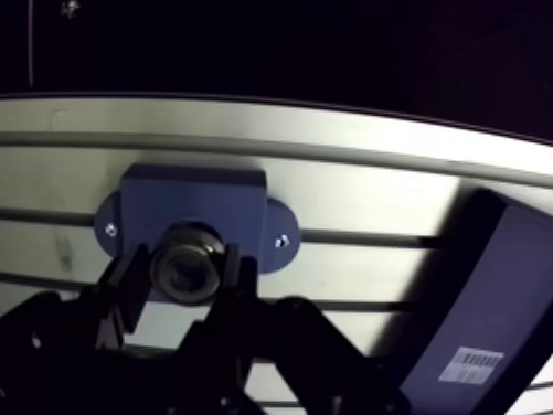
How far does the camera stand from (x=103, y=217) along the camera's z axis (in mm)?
226

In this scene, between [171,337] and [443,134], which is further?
[171,337]

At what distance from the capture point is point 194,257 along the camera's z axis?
17.1cm

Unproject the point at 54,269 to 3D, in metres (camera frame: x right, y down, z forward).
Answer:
(-0.145, 0.040, 0.249)

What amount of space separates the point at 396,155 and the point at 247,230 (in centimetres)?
9.7

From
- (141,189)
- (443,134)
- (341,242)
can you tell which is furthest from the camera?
(341,242)

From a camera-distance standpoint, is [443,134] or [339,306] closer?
[443,134]

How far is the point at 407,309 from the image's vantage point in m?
0.277

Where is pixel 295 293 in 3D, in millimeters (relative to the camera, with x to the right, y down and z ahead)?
(12, 54, 263)

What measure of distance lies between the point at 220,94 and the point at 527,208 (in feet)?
0.644

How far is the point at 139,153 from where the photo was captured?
0.223m

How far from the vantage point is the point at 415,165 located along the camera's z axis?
0.788 ft

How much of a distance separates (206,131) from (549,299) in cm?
27.8

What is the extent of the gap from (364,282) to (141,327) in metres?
0.151

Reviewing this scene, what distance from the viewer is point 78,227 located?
9.38 inches

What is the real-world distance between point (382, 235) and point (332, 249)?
0.112 feet

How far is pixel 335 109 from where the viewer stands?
0.221 m

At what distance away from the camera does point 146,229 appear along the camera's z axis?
214mm

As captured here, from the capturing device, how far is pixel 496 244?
9.95 inches

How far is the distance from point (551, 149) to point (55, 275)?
0.337 meters

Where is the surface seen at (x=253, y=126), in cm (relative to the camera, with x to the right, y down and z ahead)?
(-1.2, -4.3, 22.1)

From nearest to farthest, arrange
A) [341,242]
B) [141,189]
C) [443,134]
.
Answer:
[141,189]
[443,134]
[341,242]

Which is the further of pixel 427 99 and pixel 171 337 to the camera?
pixel 171 337
